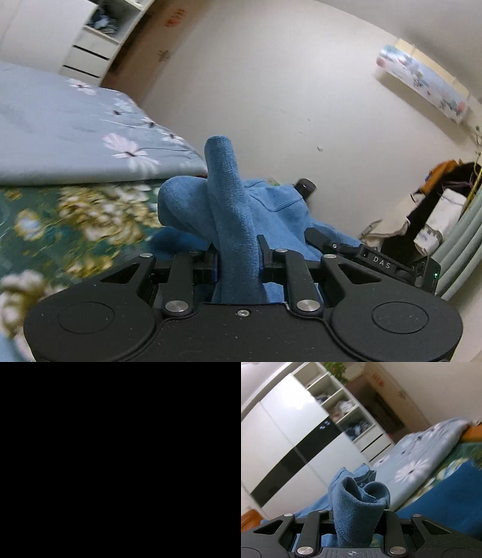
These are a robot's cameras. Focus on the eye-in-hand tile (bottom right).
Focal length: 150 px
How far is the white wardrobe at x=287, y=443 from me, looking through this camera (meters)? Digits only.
1.966
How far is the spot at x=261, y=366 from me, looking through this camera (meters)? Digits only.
1.537
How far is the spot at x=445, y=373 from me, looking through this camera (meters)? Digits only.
1.593
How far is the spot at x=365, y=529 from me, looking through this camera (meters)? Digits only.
0.081
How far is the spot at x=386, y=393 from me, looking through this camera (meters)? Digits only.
3.257
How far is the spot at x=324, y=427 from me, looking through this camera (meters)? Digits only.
2.005
